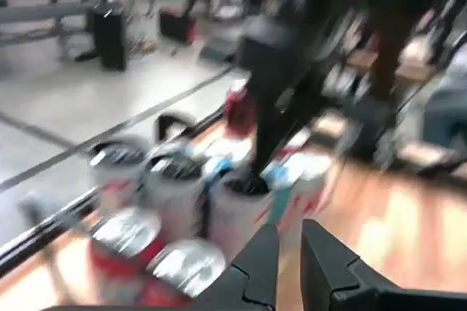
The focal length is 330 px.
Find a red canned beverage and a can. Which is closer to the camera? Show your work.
Red canned beverage: at (116, 164), depth ~ 30.2 cm
Can: at (125, 245), depth ~ 26.6 cm
Depths: 26.6 < 30.2
Closer to the camera: can
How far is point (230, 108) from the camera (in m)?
0.745
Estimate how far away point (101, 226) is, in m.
0.282
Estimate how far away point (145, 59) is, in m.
3.915
